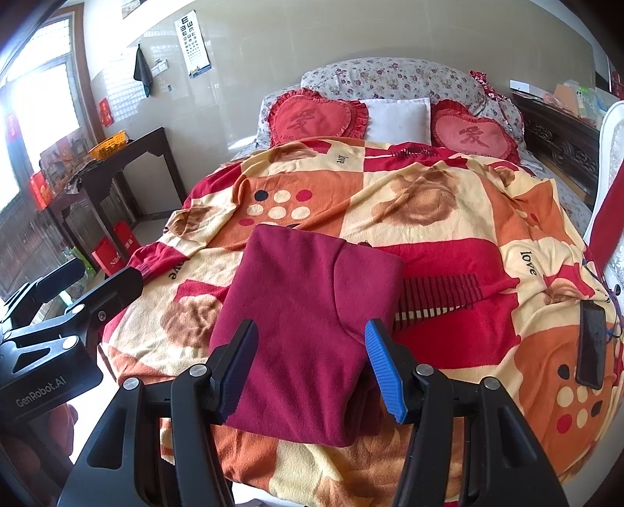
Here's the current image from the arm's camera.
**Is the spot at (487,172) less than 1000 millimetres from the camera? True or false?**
True.

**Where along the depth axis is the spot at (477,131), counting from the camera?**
Estimated at 70.0 centimetres.

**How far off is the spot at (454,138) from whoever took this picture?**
It's roughly 75.0 centimetres from the lens.

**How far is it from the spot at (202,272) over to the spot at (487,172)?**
Roughly 73.5 centimetres.

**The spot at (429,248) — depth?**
Looks like 33.9 centimetres.

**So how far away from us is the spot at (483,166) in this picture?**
I'd say 50.5 centimetres.

